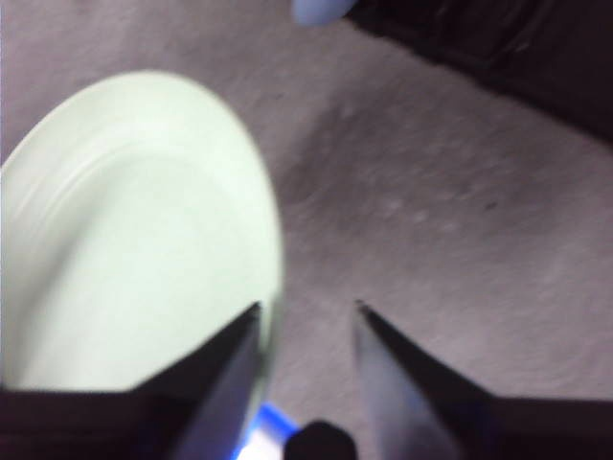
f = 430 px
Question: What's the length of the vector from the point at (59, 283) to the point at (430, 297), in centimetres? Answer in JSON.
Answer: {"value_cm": 27.2}

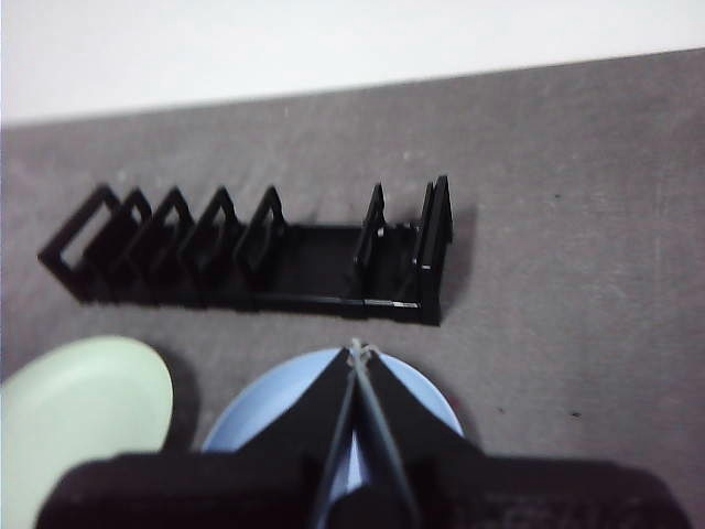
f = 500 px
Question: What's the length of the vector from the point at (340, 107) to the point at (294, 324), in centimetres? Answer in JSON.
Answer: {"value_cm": 39.3}

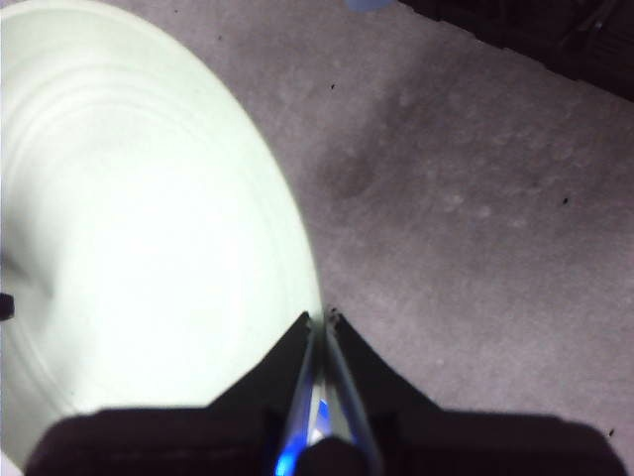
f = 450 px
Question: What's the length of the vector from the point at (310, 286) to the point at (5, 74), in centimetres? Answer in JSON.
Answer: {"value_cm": 13.9}

